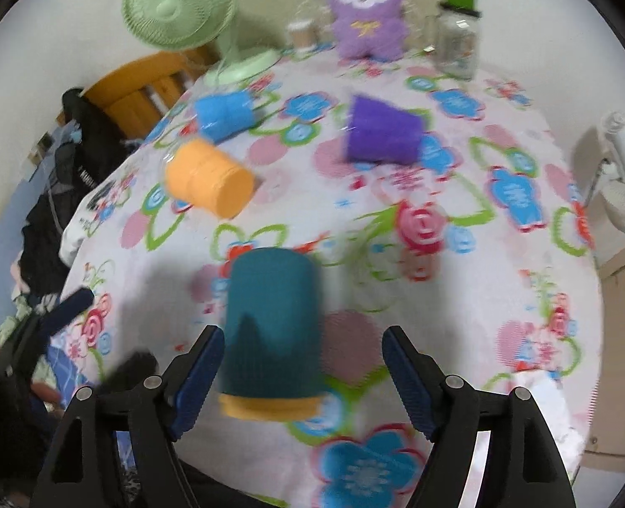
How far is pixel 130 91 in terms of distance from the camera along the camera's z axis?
0.563m

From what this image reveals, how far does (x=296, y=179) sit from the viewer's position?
0.842 ft

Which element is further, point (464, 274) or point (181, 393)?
point (464, 274)

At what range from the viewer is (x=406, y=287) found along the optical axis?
0.190 m

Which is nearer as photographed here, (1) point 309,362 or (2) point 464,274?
(1) point 309,362

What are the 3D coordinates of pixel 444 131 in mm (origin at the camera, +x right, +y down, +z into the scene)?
(160, -149, 257)

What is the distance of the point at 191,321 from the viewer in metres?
0.209

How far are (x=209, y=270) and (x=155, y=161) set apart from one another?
0.827 feet

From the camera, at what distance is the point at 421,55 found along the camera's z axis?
0.364 metres

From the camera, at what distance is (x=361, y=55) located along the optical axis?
364 mm

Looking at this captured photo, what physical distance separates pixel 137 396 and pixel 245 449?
5.57 inches

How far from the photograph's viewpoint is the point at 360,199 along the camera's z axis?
0.232 metres

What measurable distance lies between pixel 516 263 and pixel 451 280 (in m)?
0.073

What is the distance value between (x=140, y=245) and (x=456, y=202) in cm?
35.0

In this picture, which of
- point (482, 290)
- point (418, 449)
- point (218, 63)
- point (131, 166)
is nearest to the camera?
point (418, 449)

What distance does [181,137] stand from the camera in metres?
0.351

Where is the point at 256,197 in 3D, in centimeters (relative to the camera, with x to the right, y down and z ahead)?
(-5.7, -5.8, 25.6)

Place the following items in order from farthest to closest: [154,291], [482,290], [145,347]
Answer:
[154,291]
[145,347]
[482,290]

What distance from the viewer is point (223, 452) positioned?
152 mm

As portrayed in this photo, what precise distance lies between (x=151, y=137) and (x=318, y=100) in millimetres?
318

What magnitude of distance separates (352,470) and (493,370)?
12.9cm

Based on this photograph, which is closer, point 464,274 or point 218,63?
point 464,274

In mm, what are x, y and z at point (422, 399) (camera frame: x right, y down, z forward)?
(38, 48, 71)
